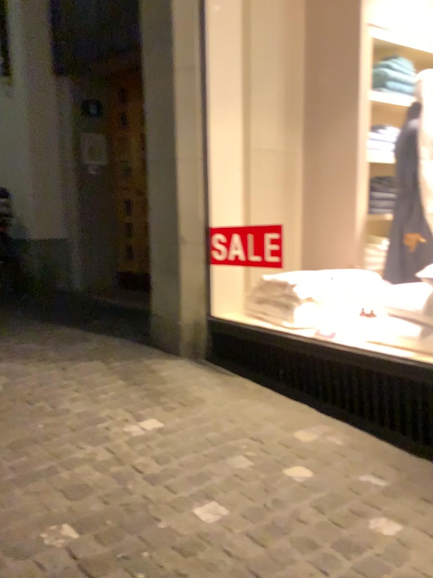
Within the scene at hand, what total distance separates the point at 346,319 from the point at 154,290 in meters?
1.34

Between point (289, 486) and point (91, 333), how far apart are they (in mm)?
2546

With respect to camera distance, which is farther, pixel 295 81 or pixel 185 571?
pixel 295 81

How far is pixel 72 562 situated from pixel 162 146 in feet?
8.54

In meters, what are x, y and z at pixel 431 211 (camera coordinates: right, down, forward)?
(1.29, -0.47, 3.59)

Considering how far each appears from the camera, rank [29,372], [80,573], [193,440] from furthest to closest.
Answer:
[29,372] > [193,440] > [80,573]

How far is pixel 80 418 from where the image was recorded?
115 inches

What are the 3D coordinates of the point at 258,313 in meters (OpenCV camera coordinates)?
(0.25, 0.15, 3.52)

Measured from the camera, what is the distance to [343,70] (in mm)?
4104

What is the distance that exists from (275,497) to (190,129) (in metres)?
2.45

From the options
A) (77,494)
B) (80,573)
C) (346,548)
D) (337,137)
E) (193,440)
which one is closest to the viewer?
(80,573)

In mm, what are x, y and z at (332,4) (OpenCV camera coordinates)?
(780, -1911, 4054)

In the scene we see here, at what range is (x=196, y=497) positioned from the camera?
7.30ft

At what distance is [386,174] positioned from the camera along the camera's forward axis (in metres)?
4.86

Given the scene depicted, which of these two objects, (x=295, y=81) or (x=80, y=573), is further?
(x=295, y=81)

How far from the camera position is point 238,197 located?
159 inches

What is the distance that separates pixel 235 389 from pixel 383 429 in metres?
0.85

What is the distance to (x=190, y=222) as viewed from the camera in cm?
392

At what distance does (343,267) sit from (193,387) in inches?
65.6

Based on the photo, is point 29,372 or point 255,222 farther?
point 255,222

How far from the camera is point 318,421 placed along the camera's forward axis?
116 inches

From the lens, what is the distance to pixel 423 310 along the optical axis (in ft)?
9.39

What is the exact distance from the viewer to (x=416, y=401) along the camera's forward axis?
8.82 feet
